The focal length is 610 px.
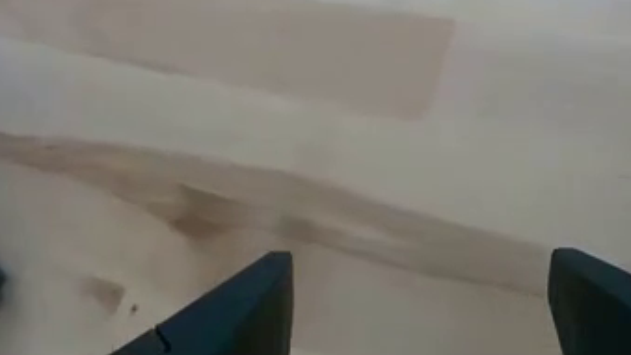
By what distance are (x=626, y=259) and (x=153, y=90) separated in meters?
0.197

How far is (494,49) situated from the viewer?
8.59 inches

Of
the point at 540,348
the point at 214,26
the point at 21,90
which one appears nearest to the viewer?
the point at 540,348

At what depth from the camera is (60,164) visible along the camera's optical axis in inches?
10.76

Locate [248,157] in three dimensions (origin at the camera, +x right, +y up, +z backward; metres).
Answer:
(-0.025, 0.008, -0.241)

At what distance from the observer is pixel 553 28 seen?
0.697ft

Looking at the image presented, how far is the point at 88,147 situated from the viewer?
27.1 centimetres

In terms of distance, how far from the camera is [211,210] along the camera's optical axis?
0.240m

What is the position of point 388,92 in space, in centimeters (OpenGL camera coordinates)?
(2.8, 3.2, -22.8)

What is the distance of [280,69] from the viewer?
0.815 ft

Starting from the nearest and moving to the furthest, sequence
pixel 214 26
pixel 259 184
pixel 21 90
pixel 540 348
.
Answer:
pixel 540 348
pixel 259 184
pixel 214 26
pixel 21 90

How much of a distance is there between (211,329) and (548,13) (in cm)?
18.8

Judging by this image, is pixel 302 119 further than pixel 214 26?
No

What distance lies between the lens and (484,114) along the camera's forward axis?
8.37 inches

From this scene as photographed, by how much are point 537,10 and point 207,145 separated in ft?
0.452

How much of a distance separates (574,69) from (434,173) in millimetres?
61

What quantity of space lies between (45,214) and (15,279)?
2.9 centimetres

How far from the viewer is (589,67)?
0.669ft

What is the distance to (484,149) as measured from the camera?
0.685 feet

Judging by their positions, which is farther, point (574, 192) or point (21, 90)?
point (21, 90)

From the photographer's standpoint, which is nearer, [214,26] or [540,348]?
[540,348]

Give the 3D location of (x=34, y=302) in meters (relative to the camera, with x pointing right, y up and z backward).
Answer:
(-0.112, -0.050, -0.256)

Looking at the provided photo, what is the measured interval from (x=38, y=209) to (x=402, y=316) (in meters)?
0.165
